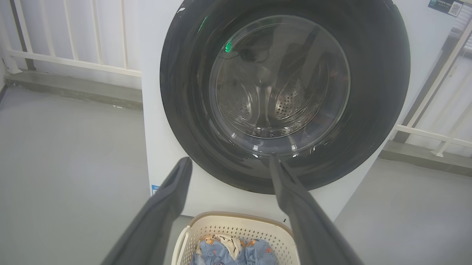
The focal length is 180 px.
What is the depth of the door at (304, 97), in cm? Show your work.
Actual span: about 47.8 cm
Endpoints: (162, 97), (405, 97)
Span in the image = 405 - 162 = 243 px
Depth = focal length * actual span / span in the image = 180 * 47.8 / 243 = 35.4 cm
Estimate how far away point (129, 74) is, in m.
1.26
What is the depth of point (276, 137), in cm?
48.6
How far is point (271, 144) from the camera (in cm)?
48.9
